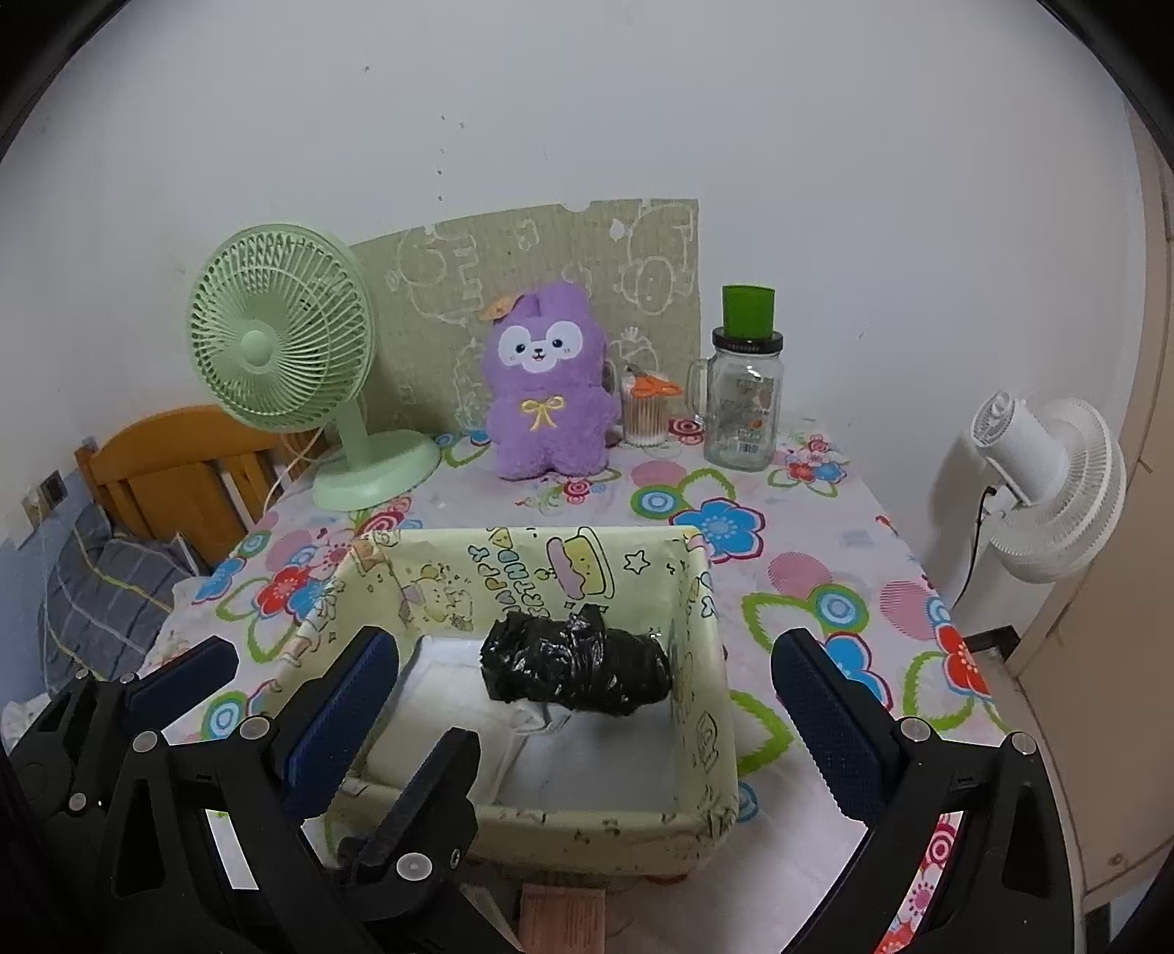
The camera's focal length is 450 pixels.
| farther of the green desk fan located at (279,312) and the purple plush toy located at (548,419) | The purple plush toy. |
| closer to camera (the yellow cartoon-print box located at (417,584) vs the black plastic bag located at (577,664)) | The black plastic bag. |
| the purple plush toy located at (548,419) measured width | 12.3 cm. |
